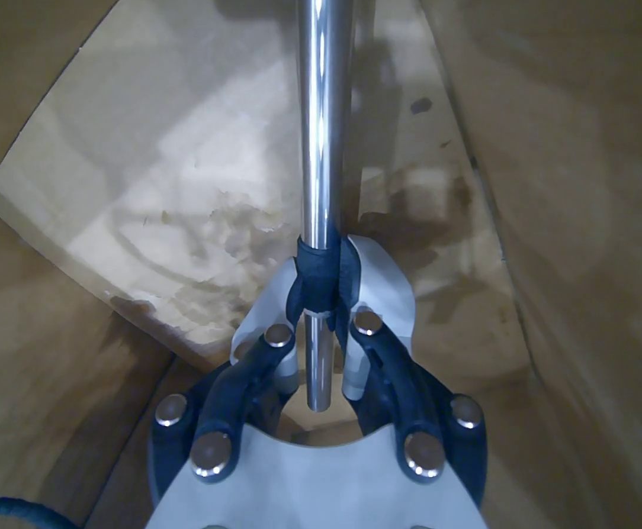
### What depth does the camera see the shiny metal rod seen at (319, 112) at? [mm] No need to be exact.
The shiny metal rod seen at (319, 112) sits about 84mm away.

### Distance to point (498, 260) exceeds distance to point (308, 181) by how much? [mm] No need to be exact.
Something like 46mm.

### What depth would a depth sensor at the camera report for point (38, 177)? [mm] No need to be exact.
Looks like 122mm.

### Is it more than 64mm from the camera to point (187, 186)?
Yes.

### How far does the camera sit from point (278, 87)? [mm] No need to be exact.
About 106mm from the camera.

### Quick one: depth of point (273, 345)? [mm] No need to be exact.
It's about 83mm away.

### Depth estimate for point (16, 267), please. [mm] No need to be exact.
I'd say 129mm.

